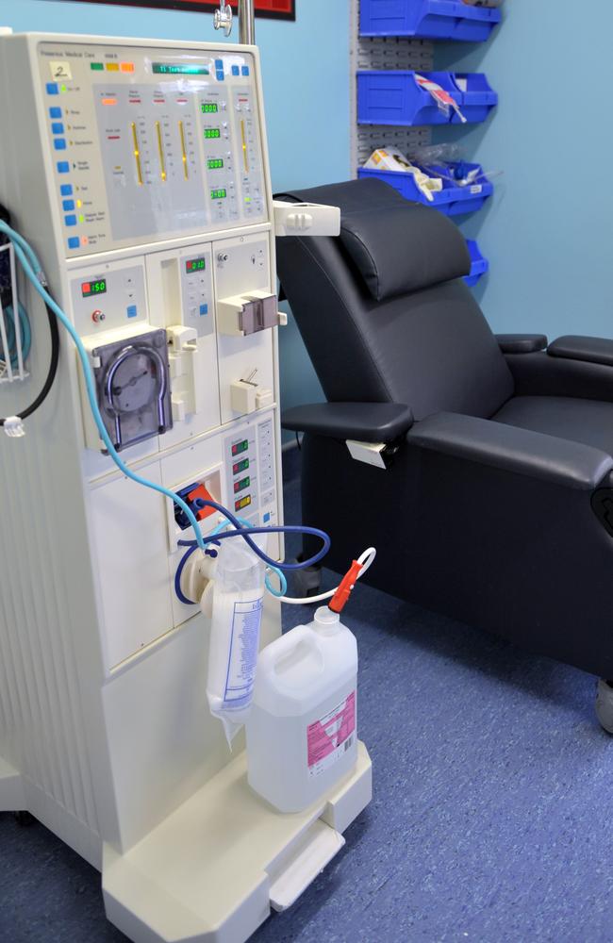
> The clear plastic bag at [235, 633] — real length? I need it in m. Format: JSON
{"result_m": 0.27}
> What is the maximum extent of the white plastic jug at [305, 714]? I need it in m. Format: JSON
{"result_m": 0.29}
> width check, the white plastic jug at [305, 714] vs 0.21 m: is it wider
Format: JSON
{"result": false}
